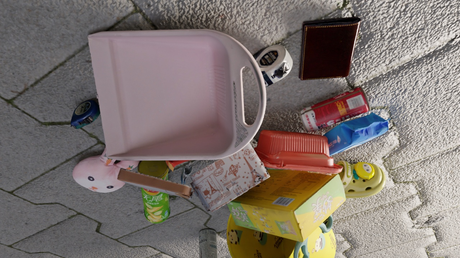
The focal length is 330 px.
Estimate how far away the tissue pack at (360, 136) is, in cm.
69.4
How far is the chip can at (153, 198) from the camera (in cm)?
83.6
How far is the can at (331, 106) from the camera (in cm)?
67.9
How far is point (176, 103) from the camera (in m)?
0.45
